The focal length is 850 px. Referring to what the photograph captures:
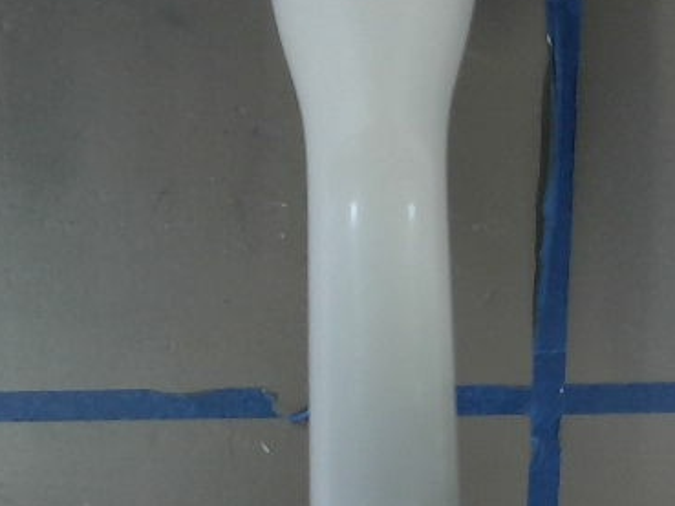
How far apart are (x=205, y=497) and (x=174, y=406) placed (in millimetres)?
32

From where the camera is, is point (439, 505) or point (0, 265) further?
point (0, 265)

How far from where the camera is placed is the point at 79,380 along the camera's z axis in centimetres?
25.9

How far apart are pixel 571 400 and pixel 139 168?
0.484 ft

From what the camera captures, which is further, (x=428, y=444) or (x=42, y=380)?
(x=42, y=380)

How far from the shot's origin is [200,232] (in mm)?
249

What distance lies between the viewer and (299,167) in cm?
24.4

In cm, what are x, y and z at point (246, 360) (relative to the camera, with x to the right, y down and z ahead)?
(-2.8, 3.3, 25.7)

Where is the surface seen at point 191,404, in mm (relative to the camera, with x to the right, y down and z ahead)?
(-45, 47, 260)

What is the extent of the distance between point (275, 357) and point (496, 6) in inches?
4.72

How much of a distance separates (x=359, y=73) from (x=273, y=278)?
12.6 centimetres

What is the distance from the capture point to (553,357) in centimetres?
25.6

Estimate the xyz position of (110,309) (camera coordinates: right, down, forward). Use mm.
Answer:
(-68, 17, 254)

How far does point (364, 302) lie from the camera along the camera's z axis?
0.424ft

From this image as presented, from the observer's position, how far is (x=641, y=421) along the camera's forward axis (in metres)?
0.26

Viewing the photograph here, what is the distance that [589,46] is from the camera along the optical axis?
237 mm

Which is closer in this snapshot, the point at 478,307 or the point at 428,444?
the point at 428,444

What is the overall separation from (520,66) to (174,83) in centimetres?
9.7

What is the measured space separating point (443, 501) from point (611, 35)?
0.16 m

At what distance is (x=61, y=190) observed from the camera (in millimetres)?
247

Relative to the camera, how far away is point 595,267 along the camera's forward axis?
251mm
